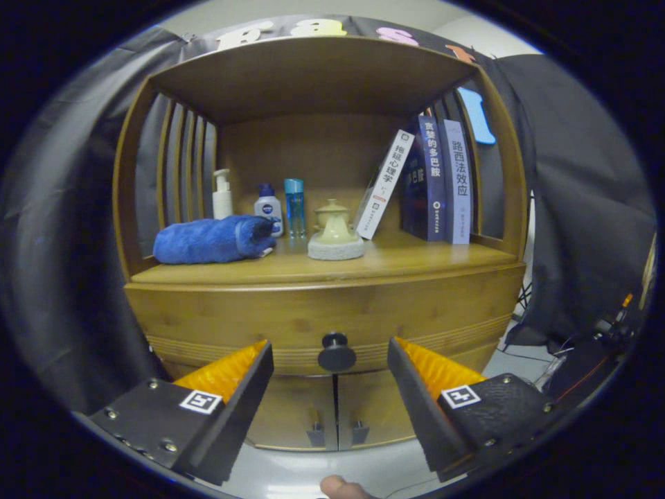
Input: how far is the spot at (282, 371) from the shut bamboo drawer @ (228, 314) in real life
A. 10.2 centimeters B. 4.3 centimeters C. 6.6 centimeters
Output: A
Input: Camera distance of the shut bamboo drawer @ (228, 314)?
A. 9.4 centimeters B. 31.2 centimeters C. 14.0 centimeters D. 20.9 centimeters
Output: D
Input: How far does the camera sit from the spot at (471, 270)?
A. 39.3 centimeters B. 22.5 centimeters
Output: B
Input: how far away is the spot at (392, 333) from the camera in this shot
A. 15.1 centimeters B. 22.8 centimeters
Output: B
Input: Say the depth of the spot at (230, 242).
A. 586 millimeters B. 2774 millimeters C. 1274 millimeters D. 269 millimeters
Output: D
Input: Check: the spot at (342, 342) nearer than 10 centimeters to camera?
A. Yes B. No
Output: B
